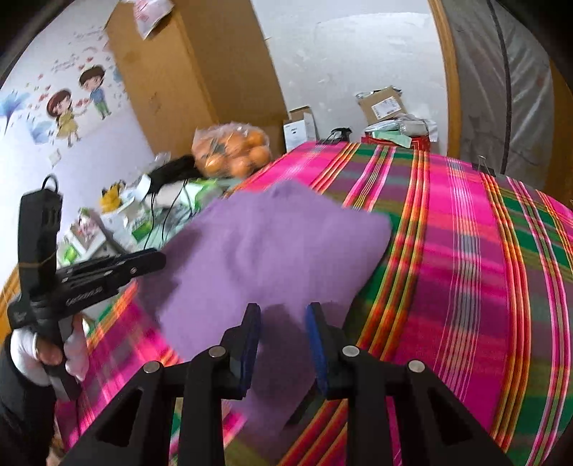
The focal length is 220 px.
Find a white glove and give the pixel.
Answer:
(47, 351)

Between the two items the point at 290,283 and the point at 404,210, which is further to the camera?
the point at 404,210

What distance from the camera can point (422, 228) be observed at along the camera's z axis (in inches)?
7.69

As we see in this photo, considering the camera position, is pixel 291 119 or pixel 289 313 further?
pixel 291 119

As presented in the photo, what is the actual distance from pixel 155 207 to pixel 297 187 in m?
0.693

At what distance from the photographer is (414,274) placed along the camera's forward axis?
0.533ft

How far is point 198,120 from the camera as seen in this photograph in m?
0.846

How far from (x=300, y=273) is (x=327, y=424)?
10.7cm

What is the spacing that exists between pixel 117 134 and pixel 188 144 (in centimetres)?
66.1

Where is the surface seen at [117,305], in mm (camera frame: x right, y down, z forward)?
(-234, 75, 236)

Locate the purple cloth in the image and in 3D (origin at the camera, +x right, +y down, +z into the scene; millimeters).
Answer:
[258,250], at (-21, -1, 179)

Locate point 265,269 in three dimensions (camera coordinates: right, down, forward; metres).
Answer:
(-0.014, 0.014, 0.166)

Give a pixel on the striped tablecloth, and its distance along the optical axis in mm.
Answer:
[466,250], 159 mm

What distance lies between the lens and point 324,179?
0.314 meters

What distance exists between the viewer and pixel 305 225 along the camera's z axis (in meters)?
0.188

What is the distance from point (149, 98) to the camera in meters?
0.867

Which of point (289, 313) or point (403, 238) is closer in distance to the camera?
point (289, 313)

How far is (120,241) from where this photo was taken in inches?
27.07

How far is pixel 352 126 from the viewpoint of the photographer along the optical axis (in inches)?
41.18

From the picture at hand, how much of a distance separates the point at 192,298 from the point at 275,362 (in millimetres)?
92
